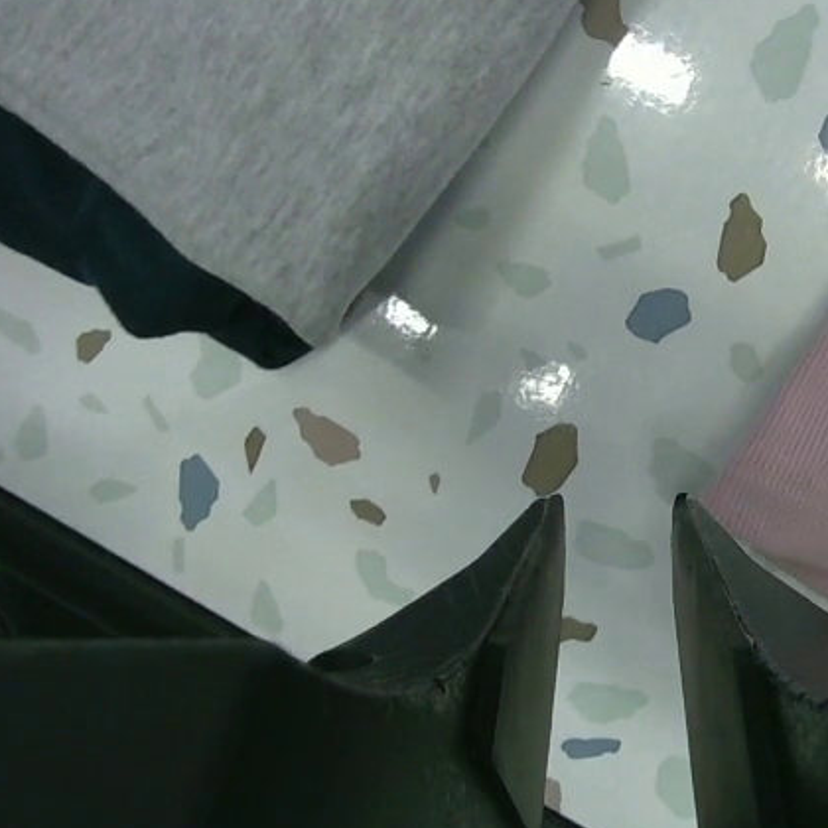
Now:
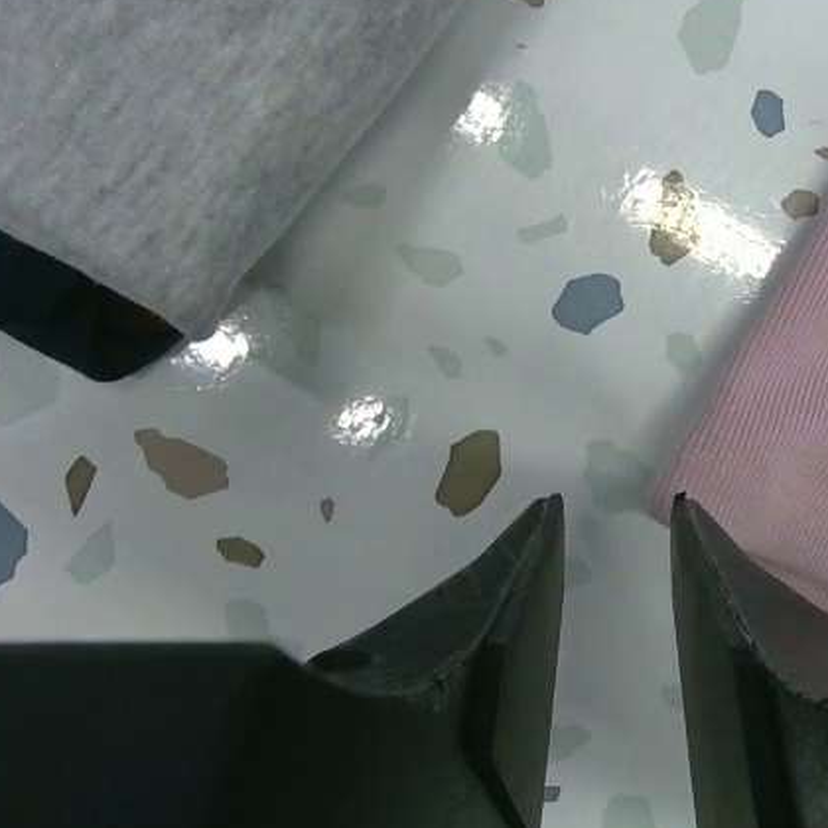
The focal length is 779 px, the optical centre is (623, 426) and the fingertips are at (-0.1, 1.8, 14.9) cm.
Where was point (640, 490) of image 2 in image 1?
[700, 486]
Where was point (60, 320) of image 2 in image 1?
[237, 322]
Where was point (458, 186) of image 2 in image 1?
[548, 210]
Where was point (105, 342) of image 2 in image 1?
[269, 340]
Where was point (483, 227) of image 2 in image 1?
[569, 246]
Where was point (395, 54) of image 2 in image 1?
[477, 110]
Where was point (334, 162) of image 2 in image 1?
[429, 201]
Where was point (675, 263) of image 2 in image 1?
[740, 279]
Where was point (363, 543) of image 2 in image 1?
[461, 512]
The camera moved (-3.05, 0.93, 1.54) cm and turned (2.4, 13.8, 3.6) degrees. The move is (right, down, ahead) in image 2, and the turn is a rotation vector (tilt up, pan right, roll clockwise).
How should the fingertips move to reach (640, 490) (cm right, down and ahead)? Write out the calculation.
In image 1: (700, 486)
Lens distortion: small
Corrected for the turn = (700, 486) rotated by (-2.4, -13.8, -3.6) degrees = (516, 520)
Shift in x = 516 - 640 = -124 px
Pixels from centre = 516 - 623 = -107 px
Depth = (focal length * move right - pixels from centre * move ahead) / shift = (779 * (-3.05) - (-107) * 1.54) / (-124) = (-2375.95 - (-164.78)) / (-124) = -2211.17 / (-124) = 17.8 cm
Right of the camera = (x - centre x) * depth / focal length = (640 - 623) * 17.8 / 779 = 0.4 cm
Down from the camera = (y - centre y) * depth / focal length = (490 - 426) * 17.8 / 779 = 1.5 cm
Offset = (right, down, depth) - fingertips = (0.4, 1.5, 17.8) - (-0.1, 1.8, 14.9) = (0.5, -0.3, 2.9) cm
Between the fingers? no
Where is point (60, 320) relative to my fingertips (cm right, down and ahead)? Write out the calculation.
In image 1: (237, 322)
Lens distortion: small
Corrected for the turn = (237, 322) rotated by (-2.4, -13.8, -3.6) degrees = (-38, 375)
Shift in x = -38 - 60 = -98 px
Pixels from centre = -38 - 623 = -661 px
Depth = (focal length * move right - pixels from centre * move ahead) / shift = (779 * (-3.05) - (-661) * 1.54) / (-98) = (-2375.95 - (-1017.94)) / (-98) = -1358.01 / (-98) = 13.9 cm
Right of the camera: about -10.2 cm
Down from the camera: about -1.9 cm
Offset = (right, down, depth) - fingertips = (-10.2, -1.9, 13.9) - (-0.1, 1.8, 14.9) = (-10.1, -3.7, -1.0) cm
Between the fingers? no
